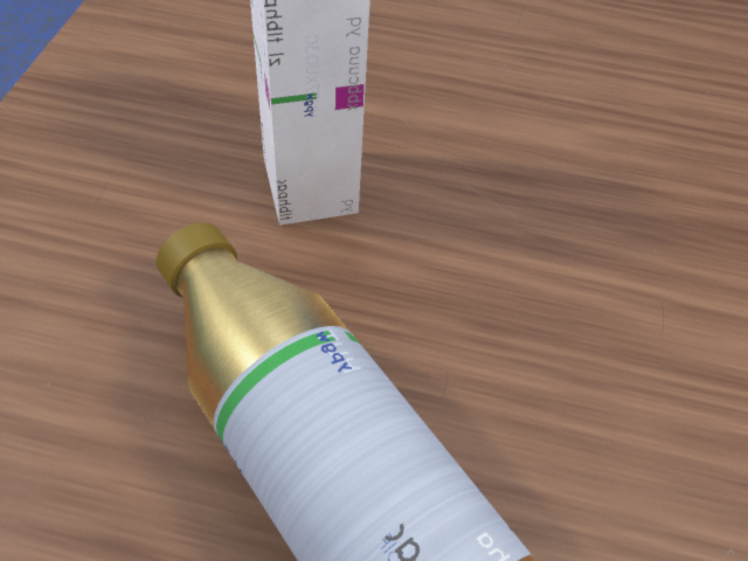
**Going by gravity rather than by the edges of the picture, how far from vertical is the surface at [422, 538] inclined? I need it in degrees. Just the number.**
85

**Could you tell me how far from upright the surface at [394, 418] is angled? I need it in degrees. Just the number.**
59

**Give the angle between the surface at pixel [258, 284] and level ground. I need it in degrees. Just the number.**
29

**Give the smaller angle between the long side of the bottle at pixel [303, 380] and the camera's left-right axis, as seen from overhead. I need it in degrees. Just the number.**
54

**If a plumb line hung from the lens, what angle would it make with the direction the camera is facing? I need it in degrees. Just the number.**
37

